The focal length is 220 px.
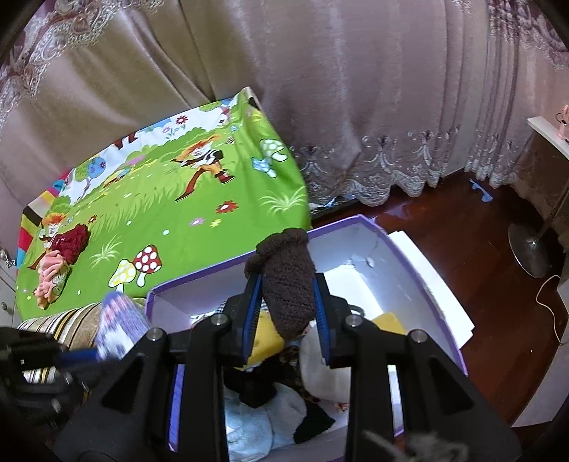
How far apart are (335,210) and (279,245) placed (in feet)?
3.09

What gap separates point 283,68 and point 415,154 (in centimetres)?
65.6

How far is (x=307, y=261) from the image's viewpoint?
11.0 cm

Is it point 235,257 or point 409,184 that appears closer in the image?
point 235,257

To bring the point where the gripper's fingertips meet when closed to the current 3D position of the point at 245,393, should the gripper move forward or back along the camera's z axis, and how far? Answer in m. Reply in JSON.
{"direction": "forward", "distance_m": 0.043}

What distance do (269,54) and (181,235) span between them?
54.3 cm

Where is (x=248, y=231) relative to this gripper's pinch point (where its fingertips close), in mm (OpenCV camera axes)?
(-52, -22, 156)

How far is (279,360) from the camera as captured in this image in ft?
0.71

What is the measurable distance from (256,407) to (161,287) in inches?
7.17

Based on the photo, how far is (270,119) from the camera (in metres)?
0.67

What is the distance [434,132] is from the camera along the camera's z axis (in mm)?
727

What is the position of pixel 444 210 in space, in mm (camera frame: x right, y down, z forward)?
(890, -55, 1012)

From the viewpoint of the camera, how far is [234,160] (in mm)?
428

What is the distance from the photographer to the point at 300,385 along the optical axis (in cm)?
20.3

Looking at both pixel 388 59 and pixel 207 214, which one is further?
pixel 388 59

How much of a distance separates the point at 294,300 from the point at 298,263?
1.9 centimetres

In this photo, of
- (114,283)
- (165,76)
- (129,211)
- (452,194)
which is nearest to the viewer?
(114,283)

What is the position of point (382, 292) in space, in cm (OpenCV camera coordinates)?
(13.3, 10.2, 27.7)

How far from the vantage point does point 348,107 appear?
0.66 m

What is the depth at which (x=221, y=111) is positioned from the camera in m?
0.62

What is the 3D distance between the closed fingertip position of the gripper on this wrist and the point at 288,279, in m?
0.03

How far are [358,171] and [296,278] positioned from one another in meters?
0.85

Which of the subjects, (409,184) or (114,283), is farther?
(409,184)

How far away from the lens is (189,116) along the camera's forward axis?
0.62 metres

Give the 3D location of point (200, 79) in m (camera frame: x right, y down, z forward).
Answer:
(-0.278, -0.450, 0.554)

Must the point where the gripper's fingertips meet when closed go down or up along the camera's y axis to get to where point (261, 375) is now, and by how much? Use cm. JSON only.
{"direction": "down", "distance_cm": 12.9}

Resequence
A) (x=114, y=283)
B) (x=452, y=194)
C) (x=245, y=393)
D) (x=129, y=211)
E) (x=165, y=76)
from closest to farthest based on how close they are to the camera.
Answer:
(x=245, y=393)
(x=114, y=283)
(x=129, y=211)
(x=165, y=76)
(x=452, y=194)
